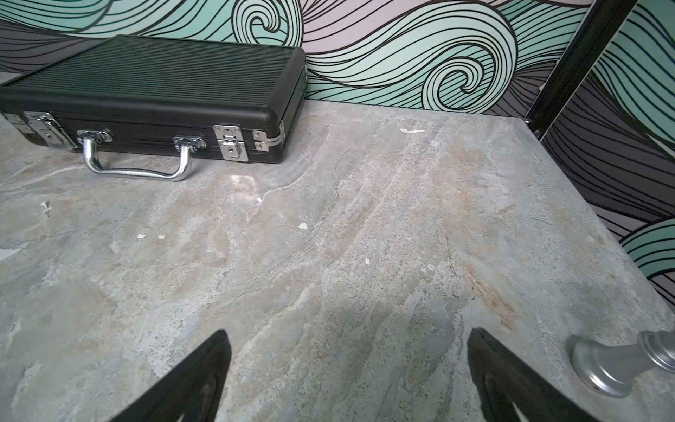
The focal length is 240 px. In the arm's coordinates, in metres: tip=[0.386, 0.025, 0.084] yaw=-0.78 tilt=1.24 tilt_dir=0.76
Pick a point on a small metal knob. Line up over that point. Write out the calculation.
Small metal knob: pixel (621, 360)
Going straight down, the gripper lands at: (334, 387)
Error right in the picture ≈ 0.186 m
Error up in the picture ≈ 0.014 m
Picture right, in the arm's axes = (cos(yaw), sin(yaw)) = (cos(-0.78), sin(-0.78)) = (0.711, -0.703)
Picture up, in the arm's axes = (-sin(yaw), cos(yaw)) = (0.703, 0.711)
Move = error right × picture right + error up × picture up = 0.186 × (0.711, -0.703) + 0.014 × (0.703, 0.711) = (0.142, -0.121) m
Target = tip + move = (0.386, 0.025) + (0.142, -0.121) = (0.528, -0.096) m
Length of the move = √(0.142² + (-0.121)²) = 0.187 m
Already lined up (within 0.02 m)? 0.187 ≥ 0.02, so no
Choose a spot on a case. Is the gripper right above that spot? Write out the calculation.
Case: pixel (152, 90)
Going straight down, the gripper lands at: (334, 387)
Error right in the picture ≈ -0.209 m
Error up in the picture ≈ 0.233 m
Picture right, in the arm's axes = (cos(yaw), sin(yaw)) = (cos(-0.78), sin(-0.78)) = (0.711, -0.703)
Picture up, in the arm's axes = (-sin(yaw), cos(yaw)) = (0.703, 0.711)
Move = error right × picture right + error up × picture up = -0.209 × (0.711, -0.703) + 0.233 × (0.703, 0.711) = (0.015, 0.313) m
Target = tip + move = (0.386, 0.025) + (0.015, 0.313) = (0.401, 0.338) m
Length of the move = √(0.015² + 0.313²) = 0.313 m
Lined up (within 0.02 m)? 0.313 ≥ 0.02, so no
